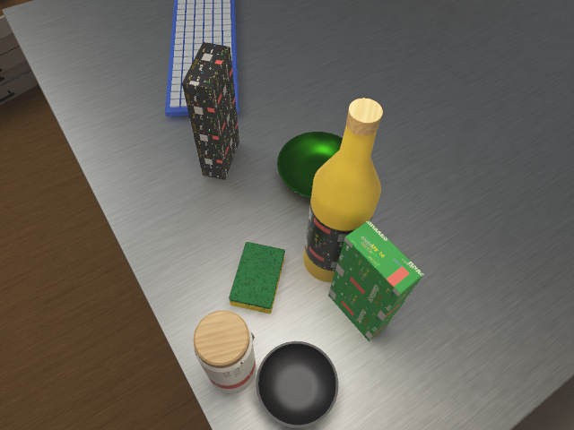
[INFO] deeper object, the bottle seen at (343, 192) vs the box seen at (213, 108): the box
[INFO] camera-to-bowl seen at (297, 384) distance: 55 cm
[INFO] the surface at (53, 147) to the surface at (448, 367) depth separation: 121 cm
[INFO] estimated depth of the surface at (430, 294): 62 cm
[INFO] closest between the surface at (229, 11) and the surface at (154, 184): the surface at (154, 184)
[INFO] the surface at (214, 367) vs the surface at (116, 399) farther: the surface at (116, 399)
[INFO] spatial distance the box seen at (213, 108) to the bottle seen at (343, 192): 23 cm
